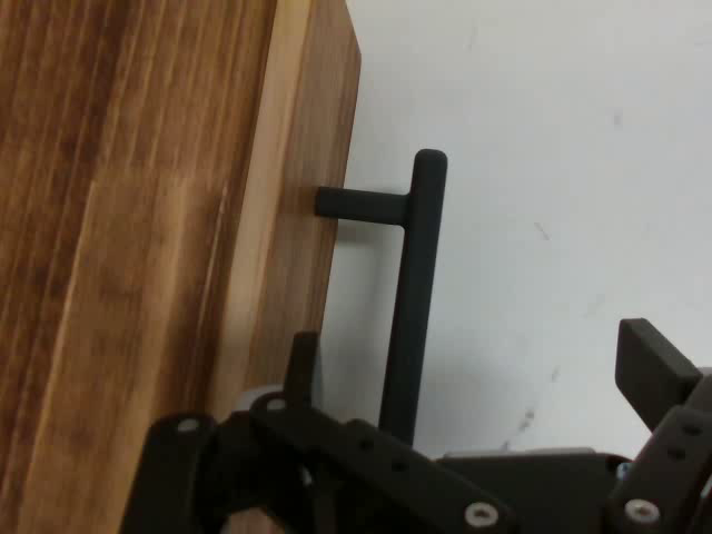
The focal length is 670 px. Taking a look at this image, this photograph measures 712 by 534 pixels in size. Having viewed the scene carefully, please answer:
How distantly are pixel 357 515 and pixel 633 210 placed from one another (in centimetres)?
26.6

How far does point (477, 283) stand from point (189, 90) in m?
0.17

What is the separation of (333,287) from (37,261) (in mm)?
149

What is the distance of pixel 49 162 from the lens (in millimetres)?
233

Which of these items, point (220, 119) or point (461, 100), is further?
point (461, 100)

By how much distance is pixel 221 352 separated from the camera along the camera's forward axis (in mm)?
228

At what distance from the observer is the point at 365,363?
0.33 metres

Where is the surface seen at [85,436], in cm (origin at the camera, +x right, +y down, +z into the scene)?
(-8.6, 5.4, 21.4)

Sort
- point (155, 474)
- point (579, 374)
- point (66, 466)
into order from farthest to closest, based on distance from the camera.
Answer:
point (579, 374) → point (66, 466) → point (155, 474)

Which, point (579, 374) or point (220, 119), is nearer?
point (220, 119)

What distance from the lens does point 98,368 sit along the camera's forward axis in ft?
0.71

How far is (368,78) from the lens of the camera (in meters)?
0.36

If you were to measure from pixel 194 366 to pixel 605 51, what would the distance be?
10.31 inches

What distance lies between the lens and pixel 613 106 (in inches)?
13.38

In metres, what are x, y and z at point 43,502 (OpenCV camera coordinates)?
(-0.098, 0.074, 0.212)

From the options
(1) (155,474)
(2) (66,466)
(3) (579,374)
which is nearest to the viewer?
(1) (155,474)

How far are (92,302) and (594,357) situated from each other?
223 mm

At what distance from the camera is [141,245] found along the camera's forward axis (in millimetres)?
223

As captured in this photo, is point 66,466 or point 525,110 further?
point 525,110

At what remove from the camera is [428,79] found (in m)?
0.36

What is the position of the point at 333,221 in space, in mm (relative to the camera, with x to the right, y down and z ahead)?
(-12, -22, 333)

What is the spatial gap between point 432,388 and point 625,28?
0.21 meters

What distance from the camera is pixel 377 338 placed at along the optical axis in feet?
1.09
